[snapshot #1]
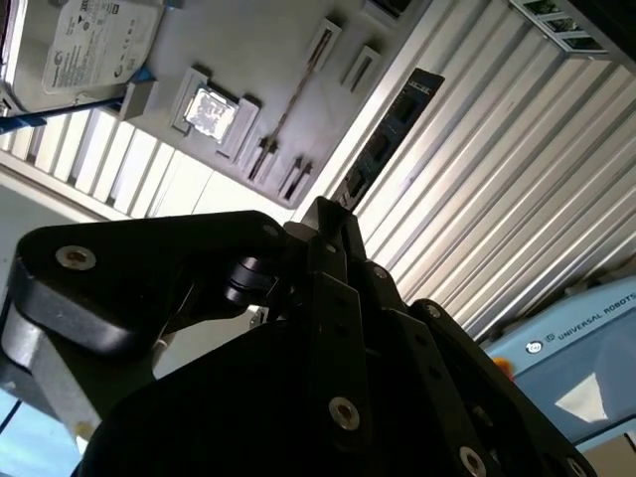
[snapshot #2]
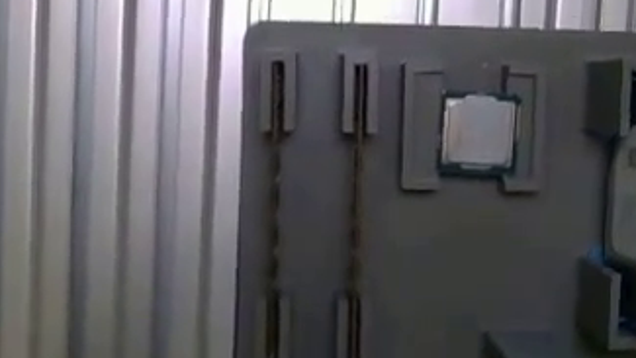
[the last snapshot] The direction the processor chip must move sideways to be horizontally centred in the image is left.
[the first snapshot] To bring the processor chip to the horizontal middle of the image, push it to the right.
